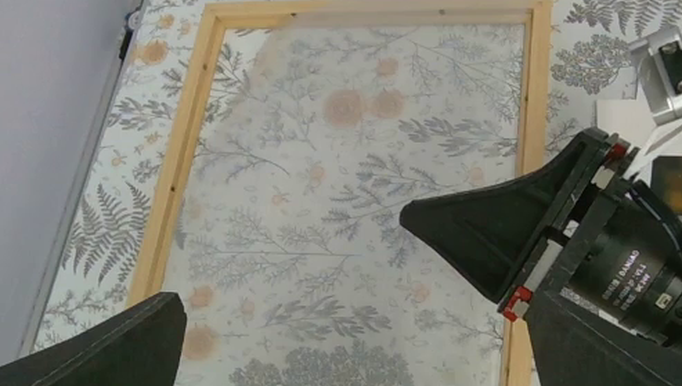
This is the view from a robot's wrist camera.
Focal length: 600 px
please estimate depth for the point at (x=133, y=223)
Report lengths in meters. The depth is 0.560 meters.
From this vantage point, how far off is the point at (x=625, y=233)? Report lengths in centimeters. Looks like 26.8 centimeters.
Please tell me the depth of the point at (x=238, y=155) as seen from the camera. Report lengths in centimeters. About 55.8 centimeters.
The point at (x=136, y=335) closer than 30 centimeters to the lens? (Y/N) Y.
